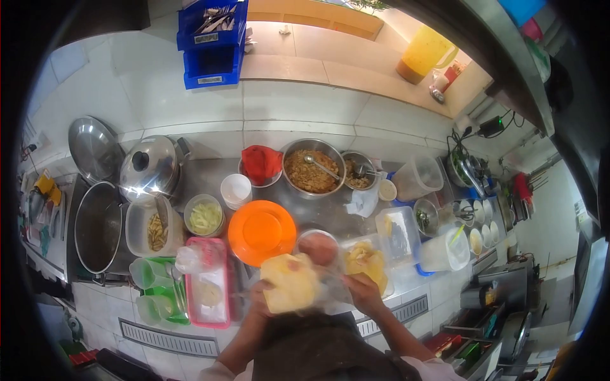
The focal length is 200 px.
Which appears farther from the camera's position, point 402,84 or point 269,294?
point 402,84

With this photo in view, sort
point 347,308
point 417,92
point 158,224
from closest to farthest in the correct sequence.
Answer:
point 158,224
point 347,308
point 417,92

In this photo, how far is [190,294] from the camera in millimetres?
452

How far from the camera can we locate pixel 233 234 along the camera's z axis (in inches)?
20.06

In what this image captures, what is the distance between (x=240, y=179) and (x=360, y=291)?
17.94 inches

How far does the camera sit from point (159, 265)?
0.465m

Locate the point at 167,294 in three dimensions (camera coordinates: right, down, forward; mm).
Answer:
(-474, 326, 422)

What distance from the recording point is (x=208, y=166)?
2.228 ft

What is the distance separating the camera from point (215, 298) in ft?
1.592

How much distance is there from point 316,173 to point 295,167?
0.075 m

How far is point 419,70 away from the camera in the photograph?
62.9 cm

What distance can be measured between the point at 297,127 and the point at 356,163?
29.8 centimetres

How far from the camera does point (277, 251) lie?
0.538 m

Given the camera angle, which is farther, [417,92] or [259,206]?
[417,92]

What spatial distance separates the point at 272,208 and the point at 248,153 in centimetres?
22.2

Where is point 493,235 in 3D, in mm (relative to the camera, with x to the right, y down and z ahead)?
(1227, 296, 905)

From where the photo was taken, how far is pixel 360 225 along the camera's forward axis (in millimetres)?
744

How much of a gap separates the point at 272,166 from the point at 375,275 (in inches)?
20.78

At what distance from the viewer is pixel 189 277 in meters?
0.469

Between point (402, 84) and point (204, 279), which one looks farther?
point (402, 84)

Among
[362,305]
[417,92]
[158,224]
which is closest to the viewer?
[362,305]

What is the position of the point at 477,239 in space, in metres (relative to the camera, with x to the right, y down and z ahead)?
(0.985, 0.284, 0.856)

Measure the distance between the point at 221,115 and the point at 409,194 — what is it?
2.586ft
